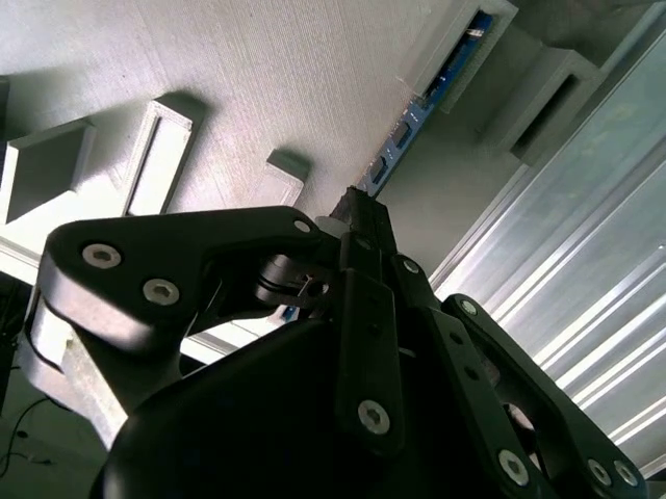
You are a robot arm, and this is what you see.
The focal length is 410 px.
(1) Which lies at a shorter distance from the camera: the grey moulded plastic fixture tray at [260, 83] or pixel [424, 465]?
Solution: pixel [424, 465]
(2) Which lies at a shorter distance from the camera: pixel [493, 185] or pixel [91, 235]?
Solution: pixel [91, 235]
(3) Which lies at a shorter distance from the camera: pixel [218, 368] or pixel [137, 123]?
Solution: pixel [218, 368]
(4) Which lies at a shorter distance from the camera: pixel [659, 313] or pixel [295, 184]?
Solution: pixel [295, 184]
